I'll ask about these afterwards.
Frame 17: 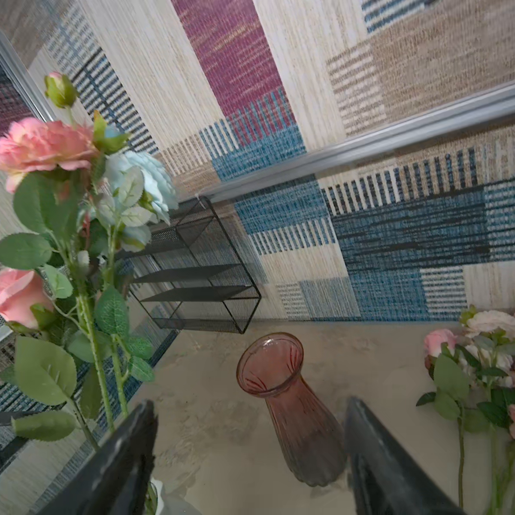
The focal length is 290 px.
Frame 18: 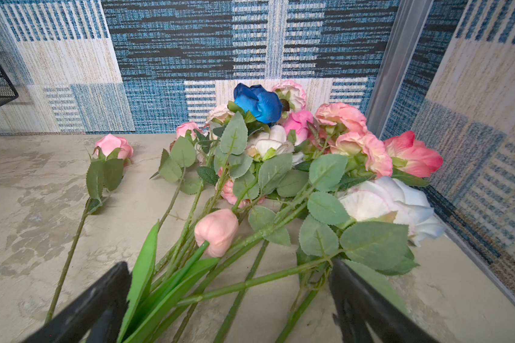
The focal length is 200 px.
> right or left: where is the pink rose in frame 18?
Right
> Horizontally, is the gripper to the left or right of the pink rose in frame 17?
Right
